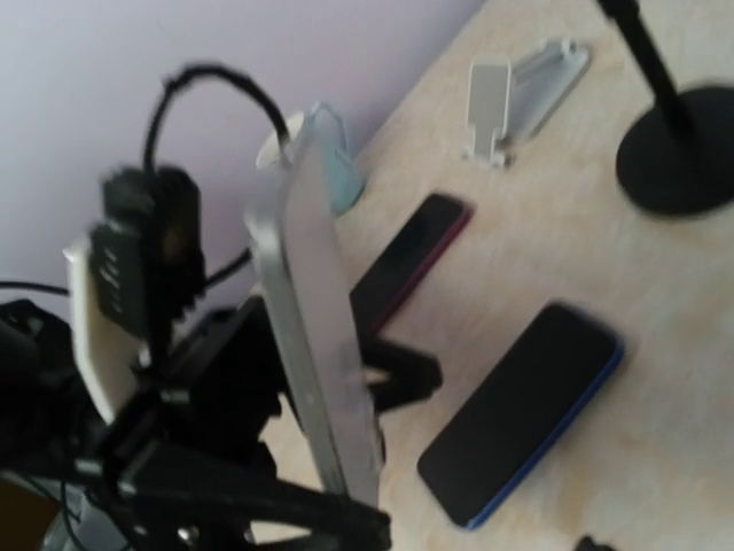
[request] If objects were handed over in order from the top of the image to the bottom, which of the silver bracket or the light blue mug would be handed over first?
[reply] the silver bracket
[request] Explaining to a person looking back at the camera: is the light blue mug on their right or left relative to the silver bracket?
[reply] right
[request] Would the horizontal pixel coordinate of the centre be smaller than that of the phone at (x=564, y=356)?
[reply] yes
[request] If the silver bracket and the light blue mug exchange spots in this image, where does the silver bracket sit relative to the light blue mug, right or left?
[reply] left
